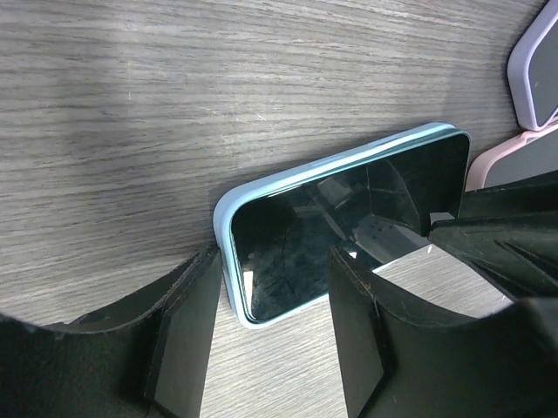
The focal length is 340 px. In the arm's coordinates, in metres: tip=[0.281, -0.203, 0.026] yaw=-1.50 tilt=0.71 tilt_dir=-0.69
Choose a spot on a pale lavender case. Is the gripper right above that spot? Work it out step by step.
Pale lavender case: at (534, 58)
Where the gripper would land: (266, 247)
Gap right in the picture ≈ 0.180 m
Gap up in the picture ≈ 0.082 m
Picture right, in the arm's axes = (cos(yaw), sin(yaw)) = (cos(-1.50), sin(-1.50)) = (0.071, -0.997)
Picture up, in the arm's axes = (-sin(yaw), cos(yaw)) = (0.997, 0.071)
Move = gap right * picture right + gap up * picture up = 0.180 * (0.071, -0.997) + 0.082 * (0.997, 0.071) = (0.095, -0.174) m
Target = tip + move = (0.281, -0.203) + (0.095, -0.174) = (0.376, -0.377) m
Distance to move = sqrt(0.095^2 + (-0.174)^2) = 0.198 m
Lined up (within 0.02 m)? 0.198 >= 0.02, so no
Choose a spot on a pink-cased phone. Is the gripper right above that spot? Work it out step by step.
Pink-cased phone: at (479, 170)
Where the gripper would land: (266, 247)
Gap right in the picture ≈ 0.162 m
Gap up in the picture ≈ 0.014 m
Picture right, in the arm's axes = (cos(yaw), sin(yaw)) = (cos(-1.50), sin(-1.50)) = (0.071, -0.997)
Picture up, in the arm's axes = (-sin(yaw), cos(yaw)) = (0.997, 0.071)
Move = gap right * picture right + gap up * picture up = 0.162 * (0.071, -0.997) + 0.014 * (0.997, 0.071) = (0.025, -0.161) m
Target = tip + move = (0.281, -0.203) + (0.025, -0.161) = (0.306, -0.364) m
Distance to move = sqrt(0.025^2 + (-0.161)^2) = 0.163 m
Lined up (within 0.02 m)? 0.163 >= 0.02, so no
